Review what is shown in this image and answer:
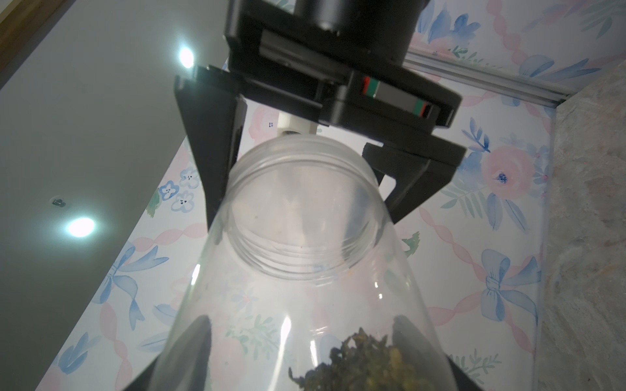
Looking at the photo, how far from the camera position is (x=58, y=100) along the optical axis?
1.137 meters

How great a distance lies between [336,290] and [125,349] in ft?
2.134

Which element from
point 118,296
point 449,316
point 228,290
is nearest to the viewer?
point 228,290

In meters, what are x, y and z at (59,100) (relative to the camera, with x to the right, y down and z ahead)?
(-1.303, -0.486, 1.140)

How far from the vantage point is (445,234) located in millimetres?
523

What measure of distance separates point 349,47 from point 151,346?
646 millimetres

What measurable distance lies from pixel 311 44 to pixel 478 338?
2.037 ft

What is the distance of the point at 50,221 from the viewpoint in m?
1.240

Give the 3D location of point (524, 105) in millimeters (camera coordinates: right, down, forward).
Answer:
(607, -248, 613)

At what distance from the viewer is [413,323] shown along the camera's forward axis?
62 mm

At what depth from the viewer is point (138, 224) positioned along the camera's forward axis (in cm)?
56.2

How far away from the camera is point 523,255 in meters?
0.501

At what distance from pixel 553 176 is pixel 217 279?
75.8 cm

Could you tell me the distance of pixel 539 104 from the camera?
2.002 feet

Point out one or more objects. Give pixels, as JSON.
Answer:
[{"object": "tea leaves", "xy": [366, 369]}]

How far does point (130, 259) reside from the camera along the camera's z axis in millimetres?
537

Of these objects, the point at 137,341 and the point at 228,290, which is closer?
the point at 228,290
